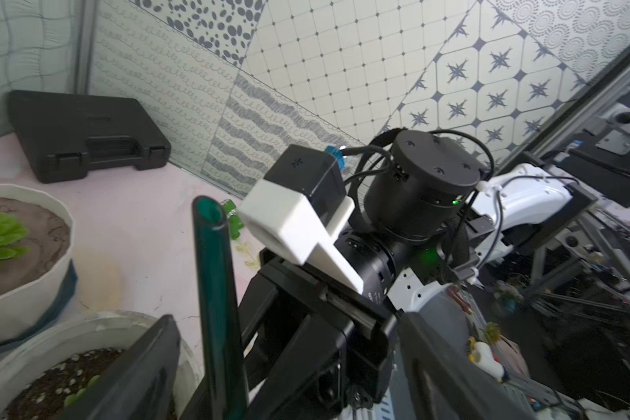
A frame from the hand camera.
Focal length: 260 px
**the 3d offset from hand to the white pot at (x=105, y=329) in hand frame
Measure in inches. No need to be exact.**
7 inches to the left, 6 inches down, 4 inches forward

